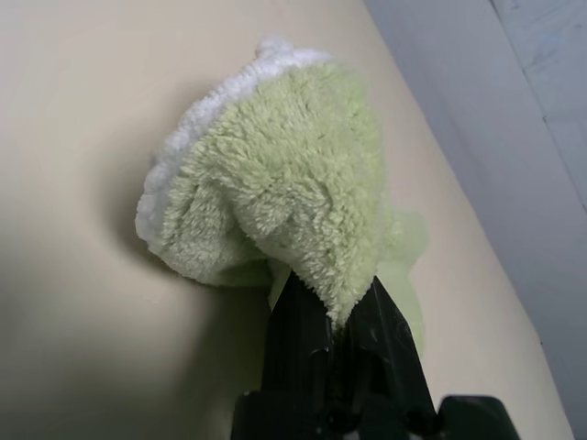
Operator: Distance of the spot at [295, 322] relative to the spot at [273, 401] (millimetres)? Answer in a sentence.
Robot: The spot at [273, 401] and the spot at [295, 322] sit about 20 millimetres from each other.
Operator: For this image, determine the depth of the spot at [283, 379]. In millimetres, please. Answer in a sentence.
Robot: The camera sees the spot at [283, 379] at a depth of 71 millimetres.
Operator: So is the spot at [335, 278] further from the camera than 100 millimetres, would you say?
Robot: No.
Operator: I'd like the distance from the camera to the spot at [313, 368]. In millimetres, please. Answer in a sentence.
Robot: Seen from the camera, the spot at [313, 368] lies at a depth of 70 millimetres.
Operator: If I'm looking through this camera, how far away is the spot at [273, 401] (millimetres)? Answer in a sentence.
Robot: The distance between the lens and the spot at [273, 401] is 61 millimetres.
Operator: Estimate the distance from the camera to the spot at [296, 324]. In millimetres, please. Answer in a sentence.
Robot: The camera sees the spot at [296, 324] at a depth of 78 millimetres.
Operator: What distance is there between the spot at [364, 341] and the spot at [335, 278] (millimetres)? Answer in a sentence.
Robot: Going straight from the spot at [364, 341] to the spot at [335, 278] covers 15 millimetres.
